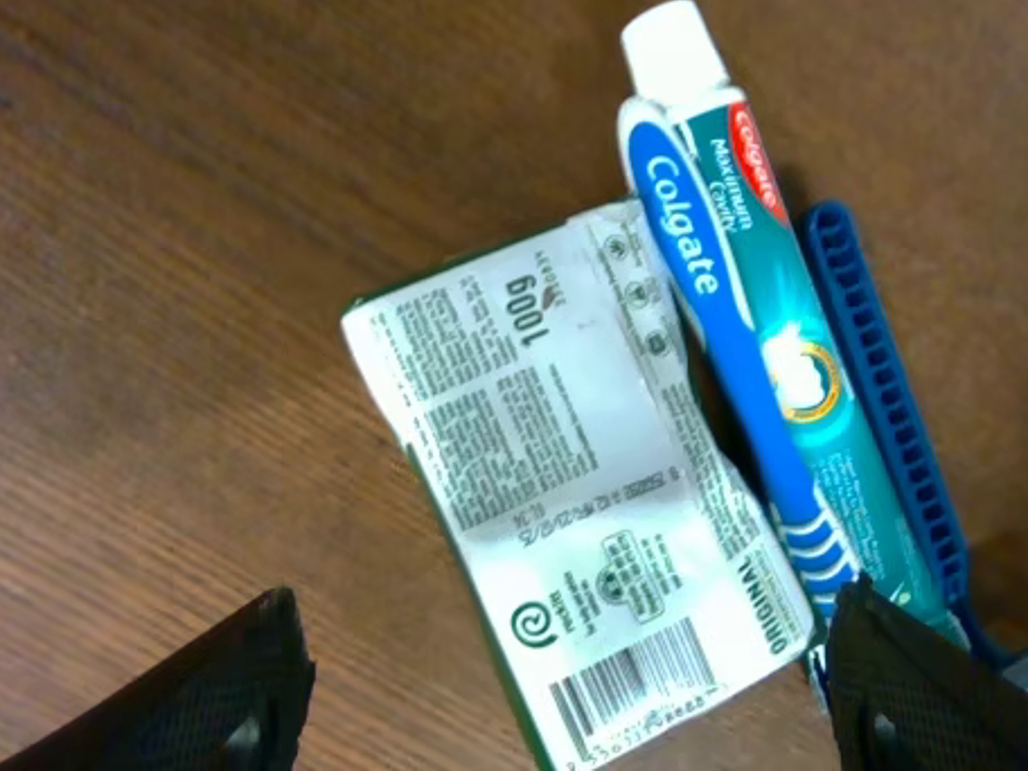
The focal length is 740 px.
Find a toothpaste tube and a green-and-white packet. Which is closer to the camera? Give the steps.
Toothpaste tube: at (677, 71), depth ~ 14.0 cm
Green-and-white packet: at (521, 350), depth ~ 11.9 cm
Depths: 11.9 < 14.0
Closer: green-and-white packet
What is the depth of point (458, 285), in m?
0.12
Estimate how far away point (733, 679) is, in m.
0.12
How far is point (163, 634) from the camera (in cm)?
13.0
